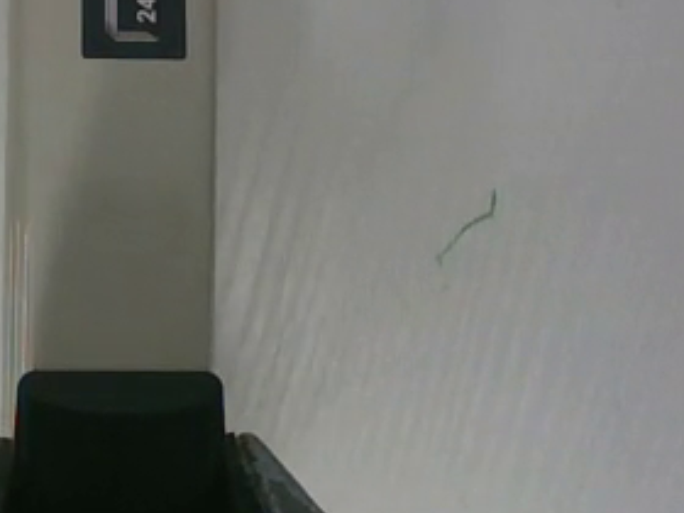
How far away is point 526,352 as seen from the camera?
8.83 inches

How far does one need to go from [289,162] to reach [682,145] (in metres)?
0.077

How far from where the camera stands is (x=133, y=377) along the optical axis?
0.126 meters

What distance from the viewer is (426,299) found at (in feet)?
0.713

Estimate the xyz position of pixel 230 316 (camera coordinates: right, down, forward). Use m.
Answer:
(-0.022, 0.012, 0.209)

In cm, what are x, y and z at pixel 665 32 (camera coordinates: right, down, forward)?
(5.9, -4.2, 21.8)

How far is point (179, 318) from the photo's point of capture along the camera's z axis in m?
0.128

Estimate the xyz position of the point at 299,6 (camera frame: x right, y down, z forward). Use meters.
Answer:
(-0.009, -0.046, 0.201)

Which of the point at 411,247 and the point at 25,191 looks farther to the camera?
the point at 411,247

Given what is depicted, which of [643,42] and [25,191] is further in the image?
[643,42]

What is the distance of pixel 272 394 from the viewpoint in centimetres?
21.4

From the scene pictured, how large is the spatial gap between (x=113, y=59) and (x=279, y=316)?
92 millimetres

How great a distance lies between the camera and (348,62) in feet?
0.671

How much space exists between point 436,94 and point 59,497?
0.392 feet

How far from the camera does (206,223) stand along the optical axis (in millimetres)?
130

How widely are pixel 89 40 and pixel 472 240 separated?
0.108m

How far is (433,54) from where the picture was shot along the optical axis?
208 mm

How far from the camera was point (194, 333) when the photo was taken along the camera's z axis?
12.9 centimetres

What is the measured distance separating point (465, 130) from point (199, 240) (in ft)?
0.310

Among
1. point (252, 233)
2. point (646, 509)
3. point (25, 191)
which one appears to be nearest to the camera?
point (25, 191)

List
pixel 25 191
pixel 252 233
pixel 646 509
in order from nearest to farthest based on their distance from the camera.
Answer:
pixel 25 191
pixel 252 233
pixel 646 509
